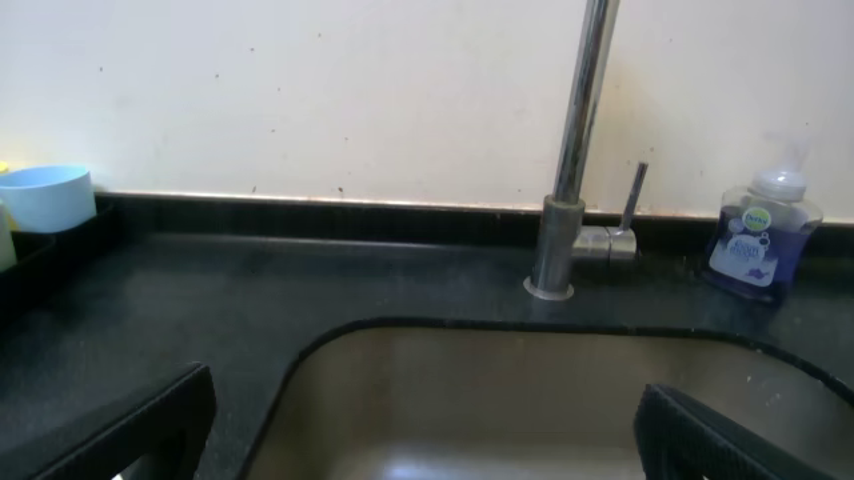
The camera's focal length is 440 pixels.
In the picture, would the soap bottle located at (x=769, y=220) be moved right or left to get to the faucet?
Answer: Left.
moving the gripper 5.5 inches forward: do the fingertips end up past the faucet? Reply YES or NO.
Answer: NO.
